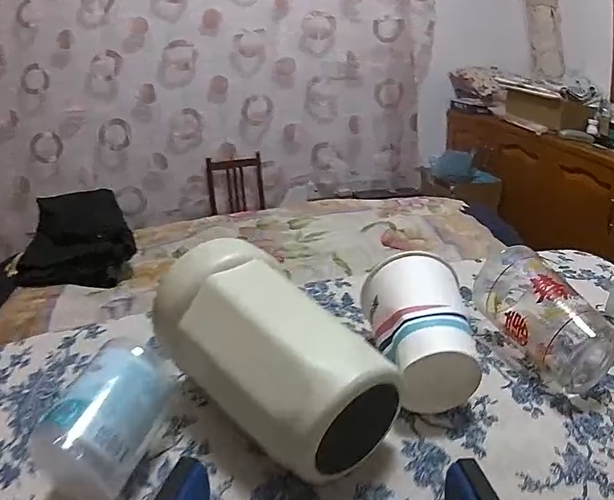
How far into the scene is pixel (x=567, y=406), counting from the camera? -> 23.6 cm
Roughly how far is pixel (x=496, y=468) from pixel (x=421, y=177) in the actual scene? -> 198.9 cm
What's the z-distance of pixel (x=461, y=241) from the camera? -> 113.7 cm
